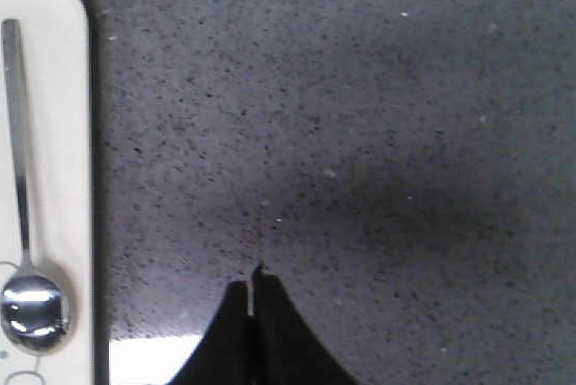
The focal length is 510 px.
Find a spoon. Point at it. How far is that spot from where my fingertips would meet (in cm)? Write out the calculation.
Where the fingertips would meet: at (258, 318), depth ≈ 11.7 cm
Spoon: at (32, 303), depth ≈ 27.1 cm
Forward = object depth - fingertip depth = 27.1 - 11.7 = 15.4 cm
Right of the fingertips ≈ -11.3 cm
Down from the fingertips ≈ 3.4 cm
Straight-line distance = √(forward² + right² + down²) = √(15.4² + (-11.3)² + 3.4²) = 19.4 cm
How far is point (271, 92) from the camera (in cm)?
28.6
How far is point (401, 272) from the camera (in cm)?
27.4
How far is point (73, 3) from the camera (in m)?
0.280
